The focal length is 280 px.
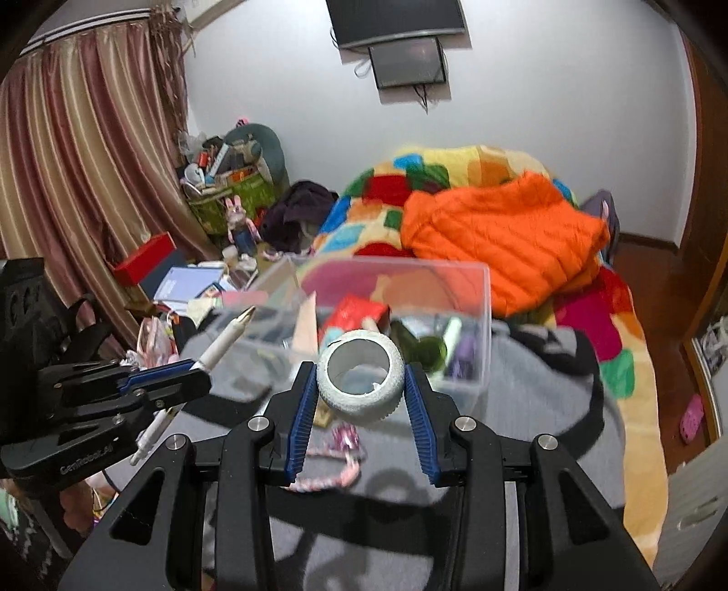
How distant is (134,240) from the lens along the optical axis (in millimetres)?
1346

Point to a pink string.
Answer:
[350, 473]

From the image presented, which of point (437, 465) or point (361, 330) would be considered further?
point (361, 330)

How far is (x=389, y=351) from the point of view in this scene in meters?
0.115

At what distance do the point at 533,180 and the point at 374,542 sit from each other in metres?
0.714

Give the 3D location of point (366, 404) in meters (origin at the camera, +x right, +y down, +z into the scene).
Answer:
(0.003, 0.039, 0.103)

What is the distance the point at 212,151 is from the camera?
5.327 ft

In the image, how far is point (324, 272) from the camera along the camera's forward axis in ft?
1.175

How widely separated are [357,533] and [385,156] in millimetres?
1820

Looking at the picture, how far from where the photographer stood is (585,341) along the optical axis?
254mm

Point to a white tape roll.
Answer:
[361,380]

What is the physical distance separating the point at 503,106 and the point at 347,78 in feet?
3.055

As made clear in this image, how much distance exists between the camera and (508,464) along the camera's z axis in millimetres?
62

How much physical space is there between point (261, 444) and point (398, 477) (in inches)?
6.32

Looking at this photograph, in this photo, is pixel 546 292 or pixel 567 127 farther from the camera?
pixel 567 127

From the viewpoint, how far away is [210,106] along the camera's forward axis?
61.18 inches

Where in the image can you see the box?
(482,290)

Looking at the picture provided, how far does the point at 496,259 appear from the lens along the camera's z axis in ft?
1.548

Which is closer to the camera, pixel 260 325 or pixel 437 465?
pixel 437 465

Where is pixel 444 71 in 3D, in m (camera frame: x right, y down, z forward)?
(0.470, -1.248, 1.084)
